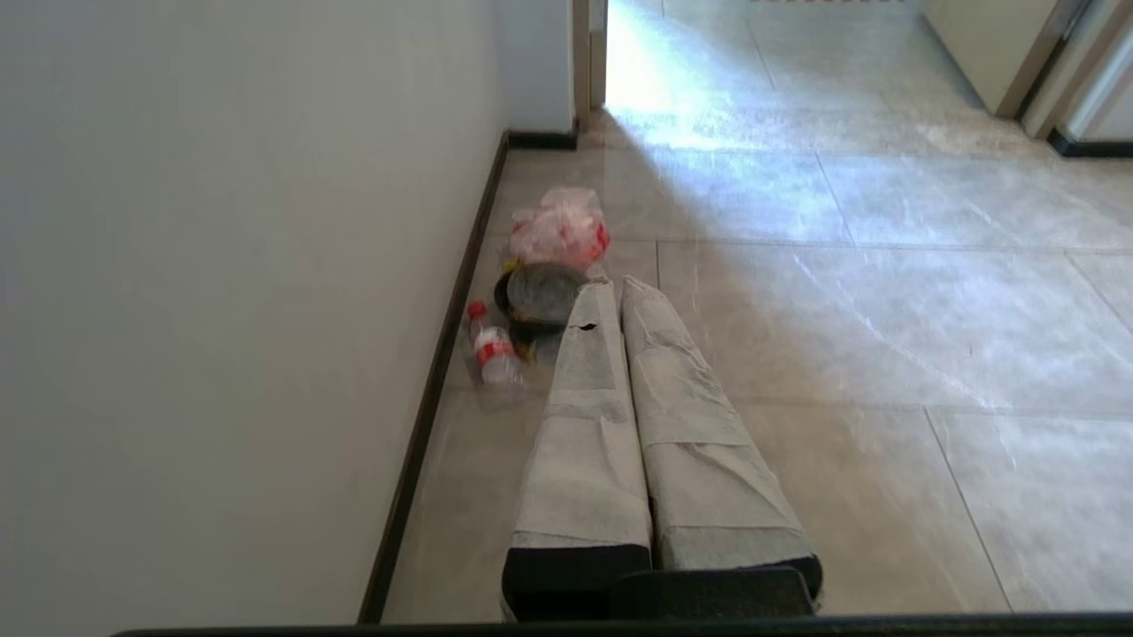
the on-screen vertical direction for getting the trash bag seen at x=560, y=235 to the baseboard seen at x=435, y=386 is down
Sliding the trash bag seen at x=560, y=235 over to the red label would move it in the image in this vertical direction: down.
